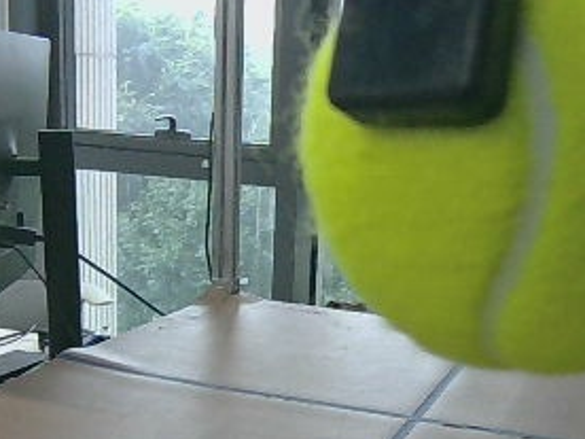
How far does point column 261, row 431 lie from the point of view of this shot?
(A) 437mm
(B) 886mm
(B)
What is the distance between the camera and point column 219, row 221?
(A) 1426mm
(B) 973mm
(A)
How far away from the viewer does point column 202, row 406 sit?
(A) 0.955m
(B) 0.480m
(A)
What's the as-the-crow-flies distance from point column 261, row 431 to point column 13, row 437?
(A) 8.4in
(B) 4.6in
(A)
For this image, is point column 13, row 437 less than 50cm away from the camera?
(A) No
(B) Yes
(A)
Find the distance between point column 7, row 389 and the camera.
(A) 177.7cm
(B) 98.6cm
(B)
